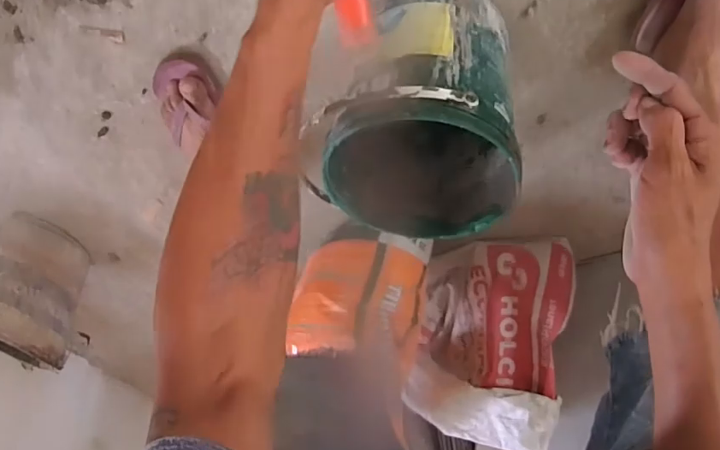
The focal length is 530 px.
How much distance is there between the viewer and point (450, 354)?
789 mm

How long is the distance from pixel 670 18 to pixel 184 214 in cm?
49.1

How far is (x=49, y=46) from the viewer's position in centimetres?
64.1

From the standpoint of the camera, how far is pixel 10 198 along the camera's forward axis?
116.4cm

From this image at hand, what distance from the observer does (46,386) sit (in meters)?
2.159

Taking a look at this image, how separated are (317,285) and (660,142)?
0.638 metres

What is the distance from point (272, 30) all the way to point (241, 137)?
0.061 meters

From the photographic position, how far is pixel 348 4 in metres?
0.335

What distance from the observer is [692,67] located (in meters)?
0.421

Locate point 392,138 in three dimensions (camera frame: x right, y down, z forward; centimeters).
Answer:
(3.4, -9.2, 55.1)

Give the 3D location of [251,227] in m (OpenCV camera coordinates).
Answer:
(-0.055, 0.002, 0.266)

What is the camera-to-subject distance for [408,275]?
775 millimetres

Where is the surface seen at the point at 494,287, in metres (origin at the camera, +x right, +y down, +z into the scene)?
(0.222, 0.109, 0.860)

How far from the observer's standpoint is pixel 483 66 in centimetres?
42.4

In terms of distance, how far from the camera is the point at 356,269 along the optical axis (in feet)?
2.661

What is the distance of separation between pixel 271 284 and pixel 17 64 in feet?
2.291

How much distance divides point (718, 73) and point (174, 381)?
51.4 centimetres
